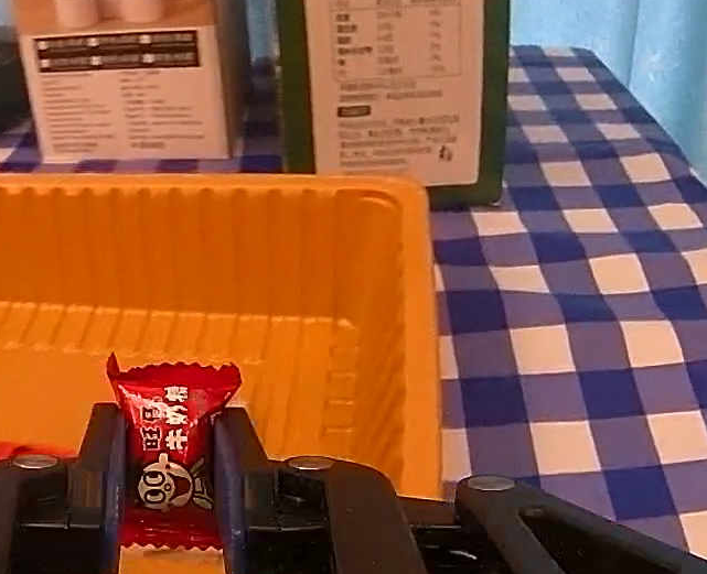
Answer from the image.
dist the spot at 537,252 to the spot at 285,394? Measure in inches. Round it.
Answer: 7 inches.
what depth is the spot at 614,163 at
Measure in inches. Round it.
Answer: 21 inches.
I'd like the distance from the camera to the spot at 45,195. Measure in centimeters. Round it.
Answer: 38 centimeters.
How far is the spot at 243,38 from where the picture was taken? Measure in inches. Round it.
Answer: 22 inches.
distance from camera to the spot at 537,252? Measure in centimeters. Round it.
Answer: 45 centimeters.
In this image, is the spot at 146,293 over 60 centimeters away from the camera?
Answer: No.
